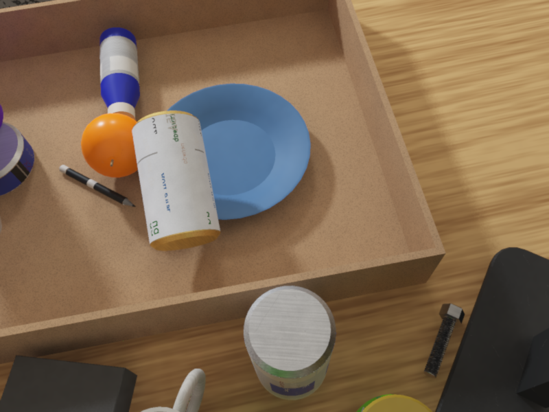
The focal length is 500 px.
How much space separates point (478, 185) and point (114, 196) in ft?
1.289

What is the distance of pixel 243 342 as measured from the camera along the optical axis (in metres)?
0.473

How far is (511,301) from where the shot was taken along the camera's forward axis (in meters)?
0.471

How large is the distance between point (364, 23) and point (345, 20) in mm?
81

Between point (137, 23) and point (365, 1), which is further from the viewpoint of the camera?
point (365, 1)

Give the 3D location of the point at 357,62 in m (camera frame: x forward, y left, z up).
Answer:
(0.573, -0.095, 0.163)

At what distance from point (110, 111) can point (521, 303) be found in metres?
0.469

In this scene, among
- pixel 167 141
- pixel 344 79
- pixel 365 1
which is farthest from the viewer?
pixel 365 1

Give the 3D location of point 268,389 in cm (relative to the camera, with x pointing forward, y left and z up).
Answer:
(43.2, 0.5, -15.8)

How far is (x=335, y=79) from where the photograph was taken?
61.7 cm

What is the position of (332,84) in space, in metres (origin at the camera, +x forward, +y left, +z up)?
(0.614, -0.071, 0.149)

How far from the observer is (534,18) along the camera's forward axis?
657mm

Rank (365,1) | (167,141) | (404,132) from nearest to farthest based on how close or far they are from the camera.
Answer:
(167,141), (404,132), (365,1)

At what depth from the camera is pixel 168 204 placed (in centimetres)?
44.6

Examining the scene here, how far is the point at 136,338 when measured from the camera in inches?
18.85

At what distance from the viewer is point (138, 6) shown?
61.9 cm

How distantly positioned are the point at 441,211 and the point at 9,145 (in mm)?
470

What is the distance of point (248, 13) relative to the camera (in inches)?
25.90

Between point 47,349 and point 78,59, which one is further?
point 78,59

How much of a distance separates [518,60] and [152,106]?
0.456 metres

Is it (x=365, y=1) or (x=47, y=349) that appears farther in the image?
(x=365, y=1)

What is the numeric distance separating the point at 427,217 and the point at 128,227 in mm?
303

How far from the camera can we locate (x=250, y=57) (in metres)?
0.640
